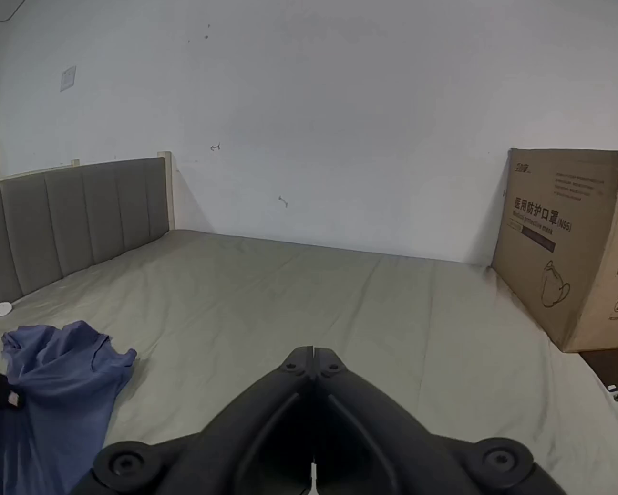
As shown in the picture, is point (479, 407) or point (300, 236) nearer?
point (479, 407)

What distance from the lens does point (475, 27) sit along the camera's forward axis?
2.328 feet

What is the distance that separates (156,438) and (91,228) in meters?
0.823

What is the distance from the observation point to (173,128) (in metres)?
1.140

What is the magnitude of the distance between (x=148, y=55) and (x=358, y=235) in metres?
1.444

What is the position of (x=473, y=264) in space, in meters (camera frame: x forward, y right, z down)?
(1.028, 0.706, 0.077)

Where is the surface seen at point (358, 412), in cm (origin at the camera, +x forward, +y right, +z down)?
(6.9, 1.4, 4.8)

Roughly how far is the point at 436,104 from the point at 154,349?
1.170 m

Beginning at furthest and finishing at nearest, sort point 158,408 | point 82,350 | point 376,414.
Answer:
point 82,350 > point 158,408 > point 376,414

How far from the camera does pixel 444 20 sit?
737mm

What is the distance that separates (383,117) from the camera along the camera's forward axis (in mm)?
938

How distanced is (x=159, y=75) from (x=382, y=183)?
48.14 inches

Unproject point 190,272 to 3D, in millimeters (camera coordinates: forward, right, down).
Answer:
(810, -375, 82)

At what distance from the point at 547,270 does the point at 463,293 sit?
10.98 inches

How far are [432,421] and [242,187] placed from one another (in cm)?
109.0

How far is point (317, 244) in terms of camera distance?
1165 millimetres

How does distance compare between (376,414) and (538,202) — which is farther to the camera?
(538,202)

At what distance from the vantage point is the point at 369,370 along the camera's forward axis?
464 mm

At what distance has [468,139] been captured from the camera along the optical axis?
88.3cm

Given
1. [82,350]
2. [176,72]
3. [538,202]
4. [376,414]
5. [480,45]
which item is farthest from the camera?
[176,72]

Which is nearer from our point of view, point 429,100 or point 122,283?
point 122,283

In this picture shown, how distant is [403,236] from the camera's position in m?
1.067

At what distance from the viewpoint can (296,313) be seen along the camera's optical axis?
0.644m
